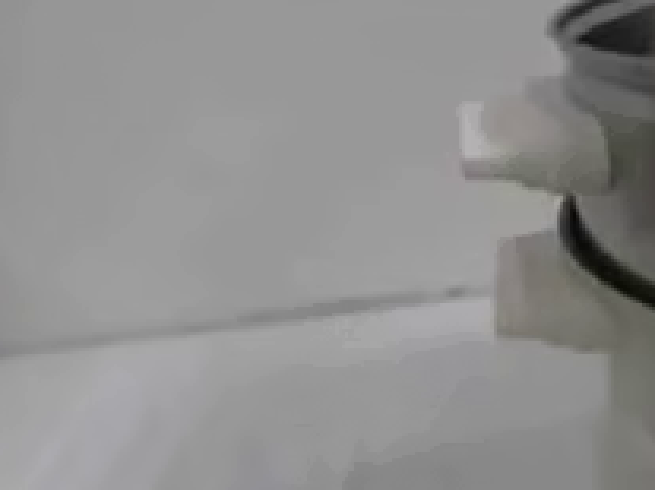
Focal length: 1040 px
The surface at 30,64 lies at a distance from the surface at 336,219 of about 8 inches.
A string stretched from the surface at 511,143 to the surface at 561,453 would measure 9 inches.
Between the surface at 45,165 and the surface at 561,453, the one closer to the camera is the surface at 561,453.
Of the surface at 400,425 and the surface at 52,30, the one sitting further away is the surface at 52,30.
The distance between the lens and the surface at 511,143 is 13 inches.
